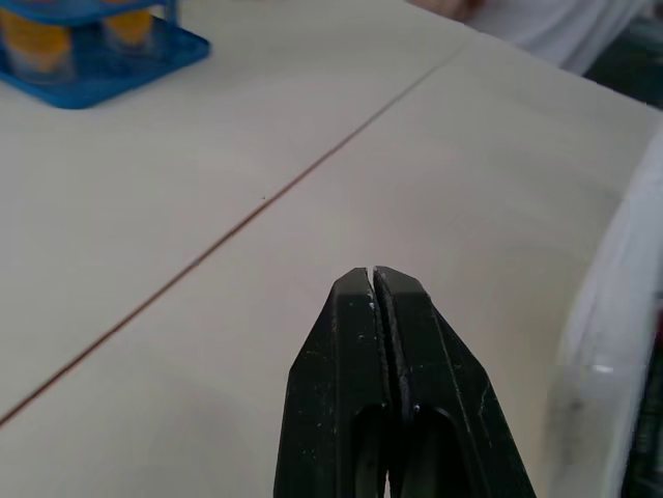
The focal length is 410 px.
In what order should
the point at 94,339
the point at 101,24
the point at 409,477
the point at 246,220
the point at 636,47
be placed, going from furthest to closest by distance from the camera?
the point at 636,47, the point at 101,24, the point at 246,220, the point at 94,339, the point at 409,477

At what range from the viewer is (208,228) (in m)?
0.170

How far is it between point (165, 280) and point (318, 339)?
0.100 meters

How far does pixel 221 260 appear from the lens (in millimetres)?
161

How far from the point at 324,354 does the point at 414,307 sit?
0.75 inches

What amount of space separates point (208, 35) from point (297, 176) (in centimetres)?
16.1

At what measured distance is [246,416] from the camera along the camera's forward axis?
118mm

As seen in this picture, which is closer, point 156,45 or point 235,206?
point 235,206

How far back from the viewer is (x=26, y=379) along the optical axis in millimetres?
114

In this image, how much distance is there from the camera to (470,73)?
0.382m

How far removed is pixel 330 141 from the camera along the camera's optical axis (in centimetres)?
23.8

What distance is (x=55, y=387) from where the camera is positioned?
11.5 centimetres

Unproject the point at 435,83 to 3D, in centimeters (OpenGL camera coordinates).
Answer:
(8.7, 13.9, -34.1)

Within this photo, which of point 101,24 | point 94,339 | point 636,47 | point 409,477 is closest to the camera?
point 409,477

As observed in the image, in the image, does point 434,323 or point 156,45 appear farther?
point 156,45

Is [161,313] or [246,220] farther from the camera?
[246,220]

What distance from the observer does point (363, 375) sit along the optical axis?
6.1cm

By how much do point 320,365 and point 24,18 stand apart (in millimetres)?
228

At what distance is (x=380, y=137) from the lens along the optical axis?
255 millimetres

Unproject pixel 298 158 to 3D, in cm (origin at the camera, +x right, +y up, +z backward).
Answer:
(-1.7, 4.9, -21.9)

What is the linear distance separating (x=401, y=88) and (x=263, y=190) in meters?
0.176

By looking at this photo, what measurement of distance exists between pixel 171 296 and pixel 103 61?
0.168m

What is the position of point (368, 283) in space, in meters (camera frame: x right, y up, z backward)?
(0.007, -0.007, -0.082)
